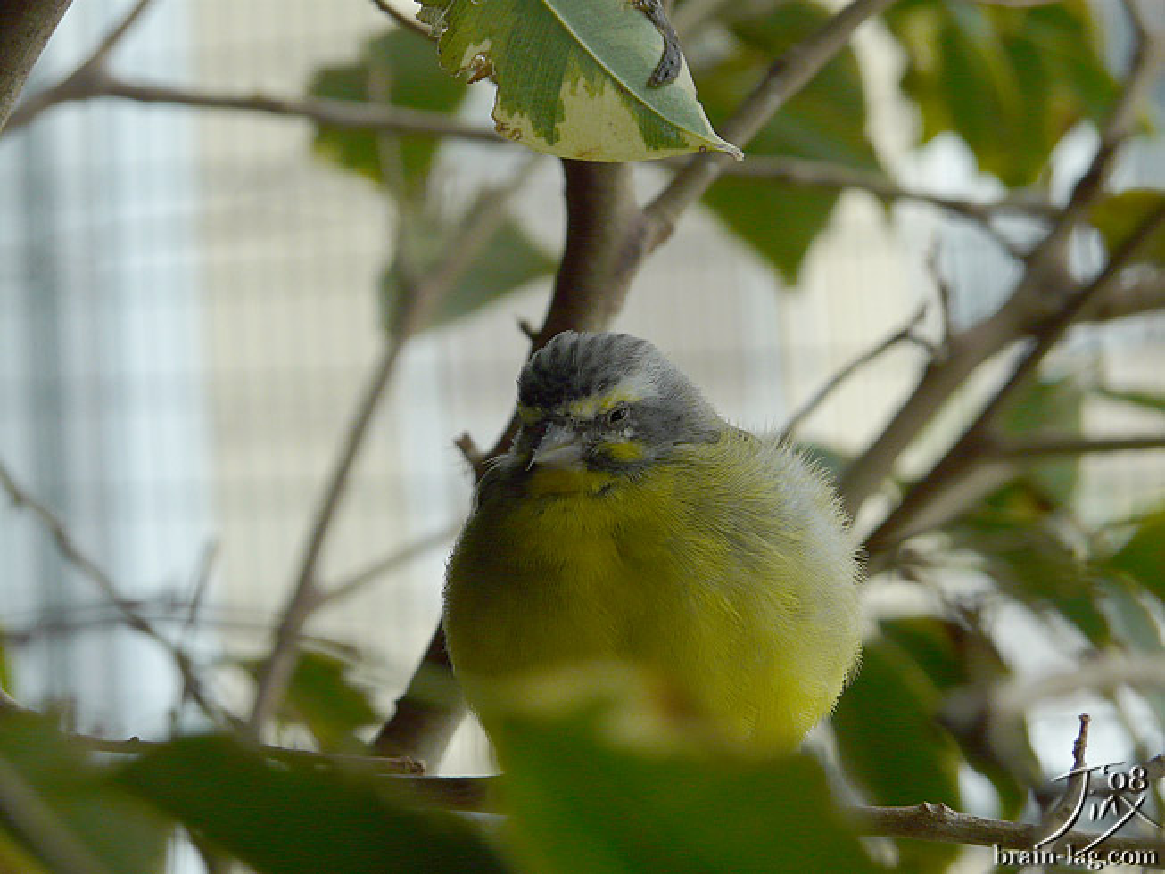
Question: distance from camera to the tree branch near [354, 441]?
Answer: Approximately 37.8 cm

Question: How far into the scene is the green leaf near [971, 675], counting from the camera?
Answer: Approximately 35.2 cm

